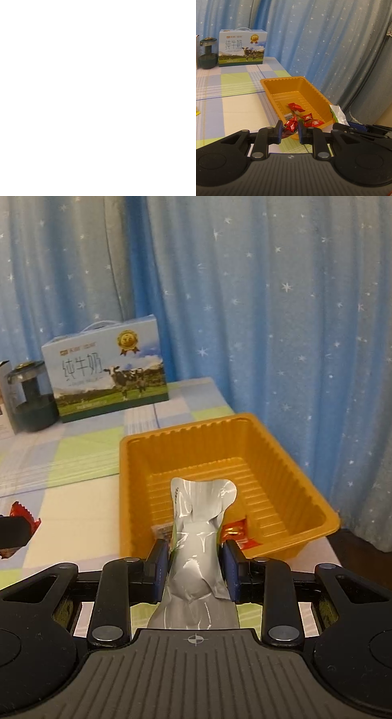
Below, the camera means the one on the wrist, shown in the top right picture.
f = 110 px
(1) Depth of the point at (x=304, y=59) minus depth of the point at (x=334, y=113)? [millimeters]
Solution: In this image, the point at (x=304, y=59) is behind the point at (x=334, y=113) by roughly 679 millimetres.
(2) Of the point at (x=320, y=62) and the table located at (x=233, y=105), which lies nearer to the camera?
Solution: Between the point at (x=320, y=62) and the table located at (x=233, y=105), the lens is nearest to the table located at (x=233, y=105).
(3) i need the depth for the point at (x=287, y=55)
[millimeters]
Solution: In camera coordinates, the point at (x=287, y=55) has a depth of 858 millimetres.
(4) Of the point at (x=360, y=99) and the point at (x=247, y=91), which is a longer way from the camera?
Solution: Comparing the point at (x=360, y=99) with the point at (x=247, y=91), the object at greater depth is the point at (x=360, y=99).
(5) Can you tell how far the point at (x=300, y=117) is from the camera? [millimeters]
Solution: The image puts the point at (x=300, y=117) at a depth of 388 millimetres.
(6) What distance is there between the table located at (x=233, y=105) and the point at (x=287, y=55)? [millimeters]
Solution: Straight-line distance, the table located at (x=233, y=105) to the point at (x=287, y=55): 643 millimetres.
